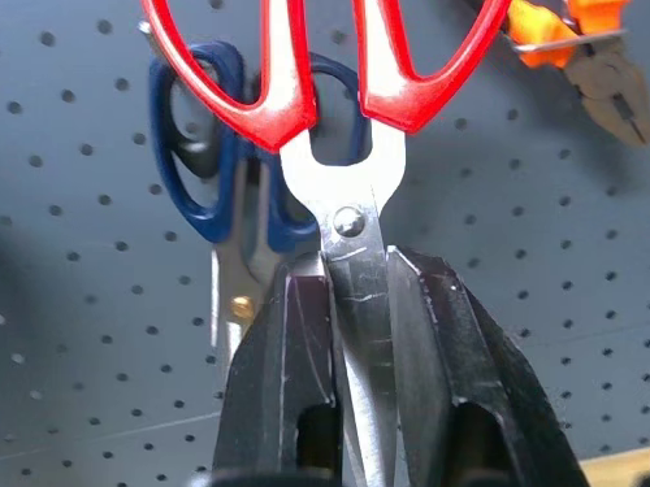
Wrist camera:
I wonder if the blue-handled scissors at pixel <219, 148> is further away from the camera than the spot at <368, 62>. yes
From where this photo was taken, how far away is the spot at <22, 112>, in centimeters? Roughly 21.5 cm from the viewpoint.
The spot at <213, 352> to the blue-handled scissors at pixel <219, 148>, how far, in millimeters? Around 121 mm, point to point.
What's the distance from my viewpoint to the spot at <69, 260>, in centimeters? About 24.4 cm from the camera.
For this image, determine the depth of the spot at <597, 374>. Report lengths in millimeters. 293 mm, roughly.
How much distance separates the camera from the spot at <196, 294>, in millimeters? 255 mm or so.
